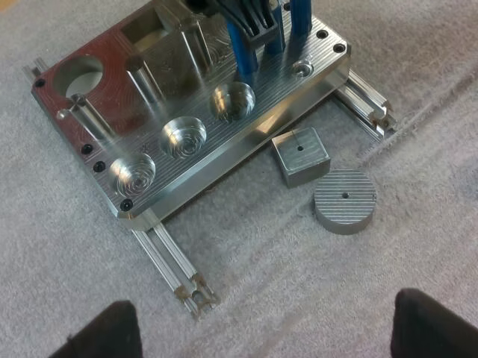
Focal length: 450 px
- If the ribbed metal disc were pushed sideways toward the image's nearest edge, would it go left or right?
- Right
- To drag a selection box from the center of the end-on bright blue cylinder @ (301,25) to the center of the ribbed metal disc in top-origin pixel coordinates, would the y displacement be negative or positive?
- Positive
